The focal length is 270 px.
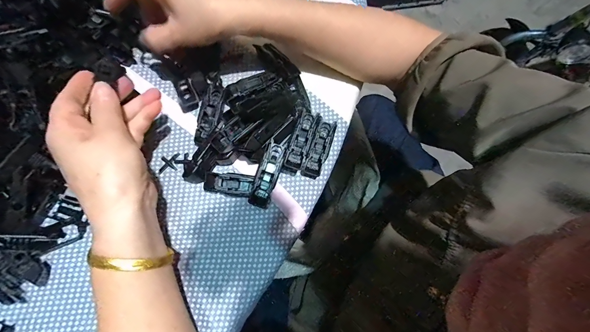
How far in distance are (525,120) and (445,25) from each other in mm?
1456

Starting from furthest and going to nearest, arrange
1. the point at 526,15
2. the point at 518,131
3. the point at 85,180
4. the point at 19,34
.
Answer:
the point at 526,15 → the point at 19,34 → the point at 518,131 → the point at 85,180

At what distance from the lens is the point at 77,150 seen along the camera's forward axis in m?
0.179

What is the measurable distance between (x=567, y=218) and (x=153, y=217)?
0.296 m

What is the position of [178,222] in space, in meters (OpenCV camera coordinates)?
(-0.118, 0.057, 0.271)

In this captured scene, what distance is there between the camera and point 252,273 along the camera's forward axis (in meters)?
0.264

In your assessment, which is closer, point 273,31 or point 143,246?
point 143,246

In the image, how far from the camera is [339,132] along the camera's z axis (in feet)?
1.003

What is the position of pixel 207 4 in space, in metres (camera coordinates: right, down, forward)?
(-0.079, -0.146, 0.242)

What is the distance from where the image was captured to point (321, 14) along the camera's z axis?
267 millimetres

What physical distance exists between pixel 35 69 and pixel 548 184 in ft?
1.419

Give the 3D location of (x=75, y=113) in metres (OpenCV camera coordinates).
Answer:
(-0.166, -0.040, 0.203)

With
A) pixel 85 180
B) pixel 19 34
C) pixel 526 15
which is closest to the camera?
pixel 85 180

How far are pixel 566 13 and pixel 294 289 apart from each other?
95.41 inches

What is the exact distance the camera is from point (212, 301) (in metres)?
0.255

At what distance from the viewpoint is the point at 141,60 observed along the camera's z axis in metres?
0.311

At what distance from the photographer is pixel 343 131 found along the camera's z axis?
307 mm

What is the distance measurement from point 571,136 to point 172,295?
12.25 inches

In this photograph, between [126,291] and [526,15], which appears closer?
[126,291]

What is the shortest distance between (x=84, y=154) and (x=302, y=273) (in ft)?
1.267

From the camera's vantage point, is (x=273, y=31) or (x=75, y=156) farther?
(x=273, y=31)

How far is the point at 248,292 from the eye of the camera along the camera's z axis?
26.0cm

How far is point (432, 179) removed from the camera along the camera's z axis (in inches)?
19.85
